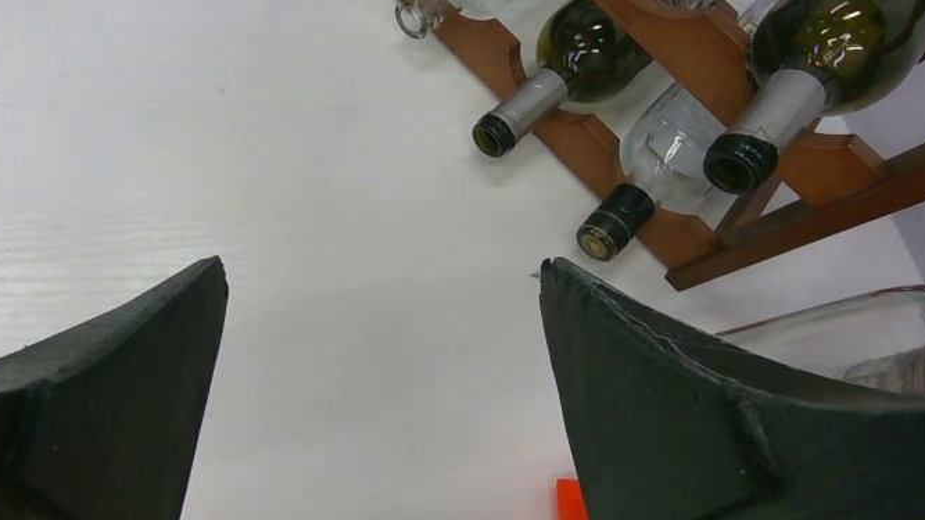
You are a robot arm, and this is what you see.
Measuring the wine bottle at x=666, y=143's sideways offset from the gripper along the camera's right-to-left axis, is it negative or positive?
negative

Should a centred tool travel towards or away from the right side of the frame to grab the wine bottle at x=666, y=143?
towards

Would the wine rack at x=854, y=186 appear on the right or left if this photo were shown unmirrored?
right

